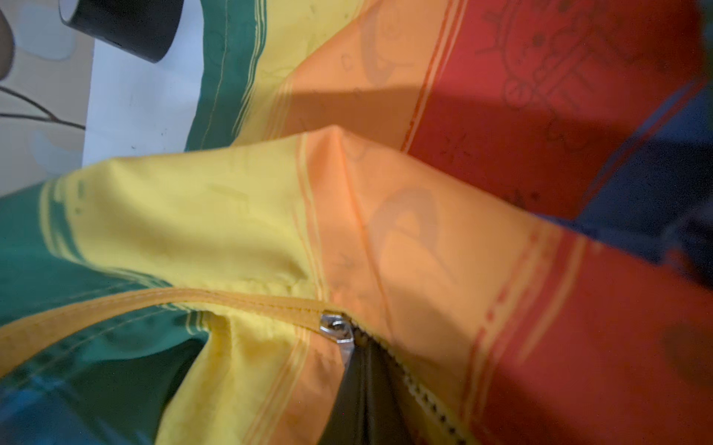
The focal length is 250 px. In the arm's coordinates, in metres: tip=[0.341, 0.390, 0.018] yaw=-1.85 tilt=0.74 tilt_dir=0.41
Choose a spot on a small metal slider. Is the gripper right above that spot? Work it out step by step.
Small metal slider: pixel (335, 326)
Where the gripper would land: (374, 348)
Error right in the image ≈ -0.009 m
Error up in the image ≈ 0.011 m
Image right, in the arm's axes = (cos(yaw), sin(yaw)) = (cos(-1.85), sin(-1.85)) = (-0.276, -0.961)
Image up, in the arm's axes = (-sin(yaw), cos(yaw)) = (0.961, -0.276)
Move = error right * image right + error up * image up = -0.009 * (-0.276, -0.961) + 0.011 * (0.961, -0.276) = (0.013, 0.006) m
Goal = tip + move = (0.341, 0.390) + (0.013, 0.006) = (0.354, 0.396) m
Distance to move = sqrt(0.013^2 + 0.006^2) = 0.014 m
Lined up (within 0.02 m)? 0.014 < 0.02, so yes
